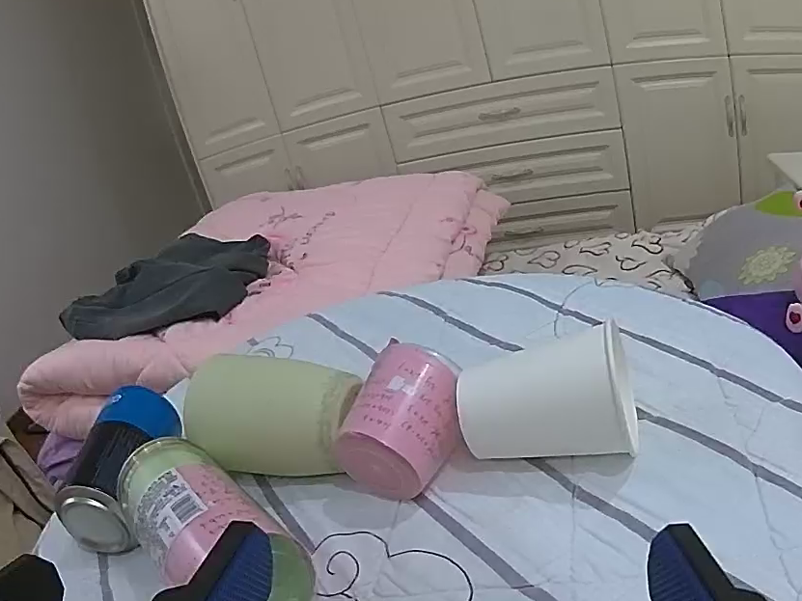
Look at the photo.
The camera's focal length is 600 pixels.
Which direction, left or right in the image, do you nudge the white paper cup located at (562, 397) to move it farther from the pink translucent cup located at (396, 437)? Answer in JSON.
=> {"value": "right"}
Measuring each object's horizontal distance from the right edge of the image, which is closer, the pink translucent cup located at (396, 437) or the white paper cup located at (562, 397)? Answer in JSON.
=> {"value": "the white paper cup"}
